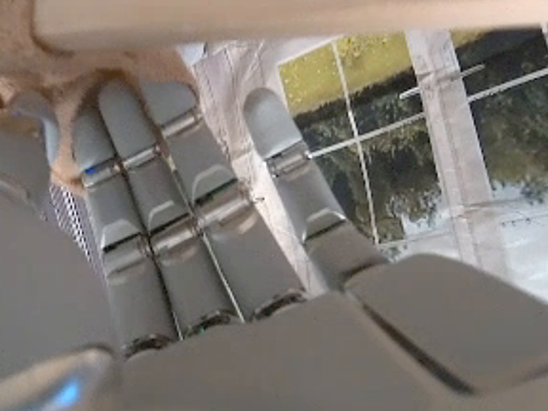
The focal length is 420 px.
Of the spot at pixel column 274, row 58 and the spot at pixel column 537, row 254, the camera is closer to the spot at pixel column 537, row 254.
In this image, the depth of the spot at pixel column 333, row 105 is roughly 24 inches.
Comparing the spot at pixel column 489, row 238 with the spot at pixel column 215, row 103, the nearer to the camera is the spot at pixel column 489, row 238.
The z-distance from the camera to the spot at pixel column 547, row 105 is 20 inches.
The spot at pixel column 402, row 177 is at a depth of 22 inches.
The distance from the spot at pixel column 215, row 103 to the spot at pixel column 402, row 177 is 12 inches.
